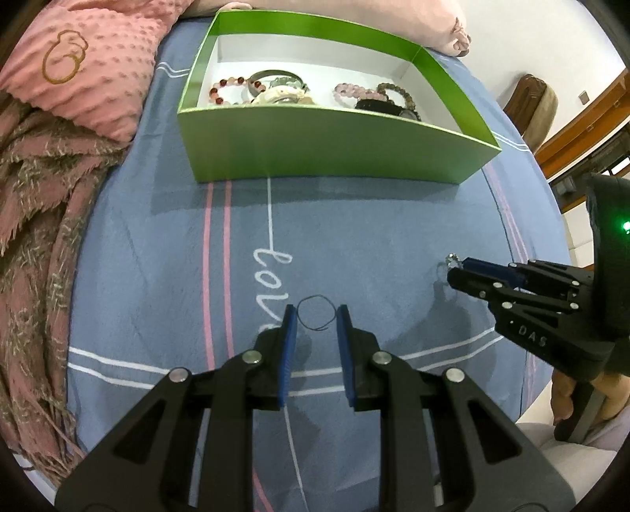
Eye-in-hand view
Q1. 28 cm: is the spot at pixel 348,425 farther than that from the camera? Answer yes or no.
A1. No.

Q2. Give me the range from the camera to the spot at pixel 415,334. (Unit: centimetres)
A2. 17.2 cm.

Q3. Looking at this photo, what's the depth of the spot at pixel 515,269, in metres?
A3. 0.148 m.

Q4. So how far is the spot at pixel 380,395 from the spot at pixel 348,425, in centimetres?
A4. 10.7 cm.

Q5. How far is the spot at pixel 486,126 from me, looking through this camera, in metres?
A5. 0.185 m.

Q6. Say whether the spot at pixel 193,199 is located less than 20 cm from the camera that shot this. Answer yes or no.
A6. Yes.

